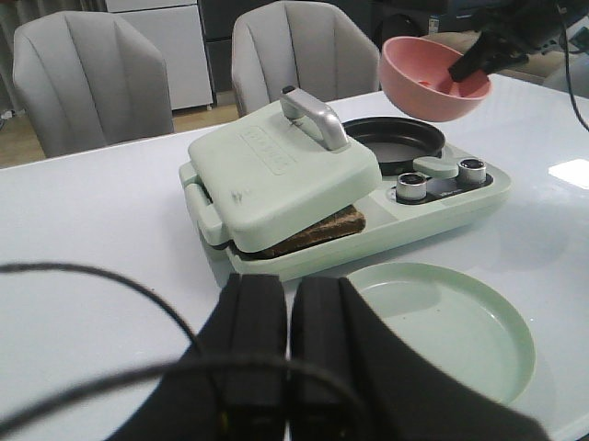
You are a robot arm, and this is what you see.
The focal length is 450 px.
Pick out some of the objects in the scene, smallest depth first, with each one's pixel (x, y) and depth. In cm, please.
- light green plate: [457, 322], 41.9 cm
- light green sandwich maker: [260, 178], 47.0 cm
- black frying pan: [396, 142], 66.6 cm
- gray chair: [314, 47], 143.3 cm
- gray chair: [83, 80], 157.9 cm

